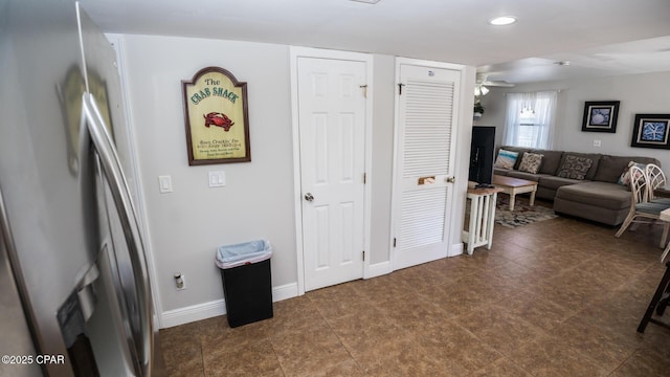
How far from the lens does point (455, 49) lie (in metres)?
2.50

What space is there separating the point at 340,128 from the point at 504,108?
20.2 feet

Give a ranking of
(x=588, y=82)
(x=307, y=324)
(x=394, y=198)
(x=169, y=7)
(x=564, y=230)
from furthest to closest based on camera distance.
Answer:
1. (x=588, y=82)
2. (x=564, y=230)
3. (x=394, y=198)
4. (x=307, y=324)
5. (x=169, y=7)

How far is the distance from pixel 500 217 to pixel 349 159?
3335 mm

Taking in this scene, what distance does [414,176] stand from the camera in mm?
3107

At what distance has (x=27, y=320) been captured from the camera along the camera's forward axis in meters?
0.46

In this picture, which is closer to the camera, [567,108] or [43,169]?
[43,169]

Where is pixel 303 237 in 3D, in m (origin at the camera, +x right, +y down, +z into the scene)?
(-0.27, 0.41, 2.70)

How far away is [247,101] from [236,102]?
0.08m

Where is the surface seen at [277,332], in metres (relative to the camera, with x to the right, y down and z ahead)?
(-0.41, 1.03, 2.30)

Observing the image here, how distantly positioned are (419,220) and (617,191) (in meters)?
3.54

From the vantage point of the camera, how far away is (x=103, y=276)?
676mm

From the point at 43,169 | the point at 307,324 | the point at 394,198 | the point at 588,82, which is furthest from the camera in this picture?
the point at 588,82

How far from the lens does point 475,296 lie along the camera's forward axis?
2.75 meters

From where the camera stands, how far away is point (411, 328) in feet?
7.67

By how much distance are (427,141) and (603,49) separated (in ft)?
7.31

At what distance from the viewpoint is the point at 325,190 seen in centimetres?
271

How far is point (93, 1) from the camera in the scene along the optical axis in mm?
1423

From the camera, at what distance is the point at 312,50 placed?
242 cm

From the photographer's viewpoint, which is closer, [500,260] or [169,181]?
[169,181]

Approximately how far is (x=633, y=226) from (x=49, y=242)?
19.9 ft

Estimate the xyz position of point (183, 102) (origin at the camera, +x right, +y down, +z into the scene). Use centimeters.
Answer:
(-100, -57, 212)

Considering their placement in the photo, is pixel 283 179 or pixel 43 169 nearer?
pixel 43 169
